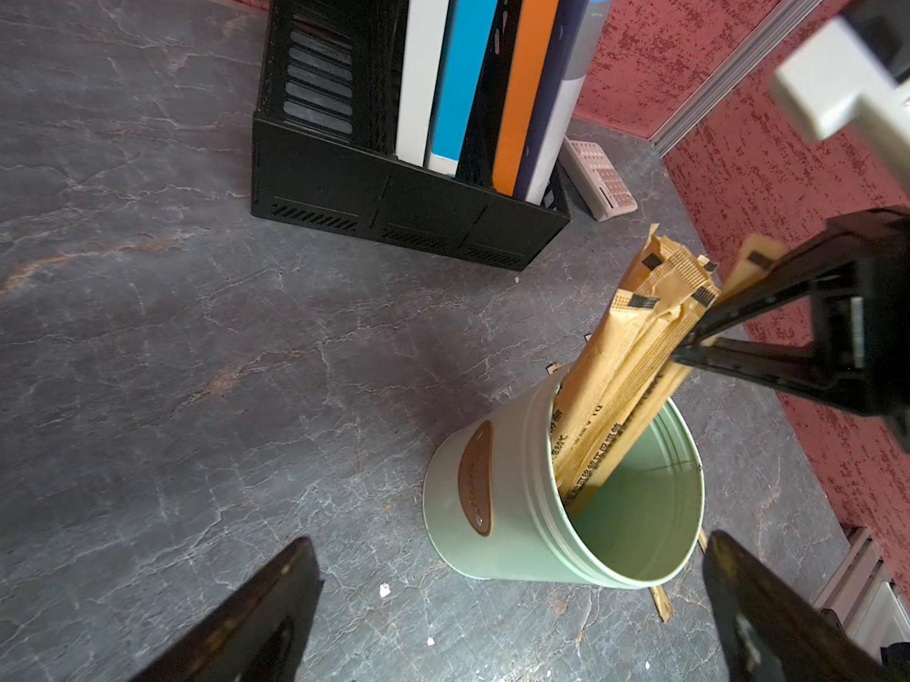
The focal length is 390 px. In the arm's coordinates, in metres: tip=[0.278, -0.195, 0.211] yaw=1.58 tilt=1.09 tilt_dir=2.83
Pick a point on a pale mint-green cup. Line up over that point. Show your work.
Pale mint-green cup: pixel (500, 516)
Going straight down, the gripper lands at: (346, 566)
Error right in the image ≈ 0.051 m
Error up in the image ≈ 0.020 m
Image right, in the arm's axes = (cos(yaw), sin(yaw)) = (cos(1.58), sin(1.58)) = (-0.009, 1.000)
Image up, in the arm's axes = (-sin(yaw), cos(yaw)) = (-1.000, -0.009)
Move = error right × image right + error up × image up = 0.051 × (-0.009, 1.000) + 0.020 × (-1.000, -0.009) = (-0.020, 0.051) m
Target = tip + move = (0.278, -0.195) + (-0.020, 0.051) = (0.258, -0.144) m
Length of the move = √((-0.020)² + 0.051²) = 0.055 m
Lined up to begin with (within 0.02 m)? 0.055 ≥ 0.02, so no
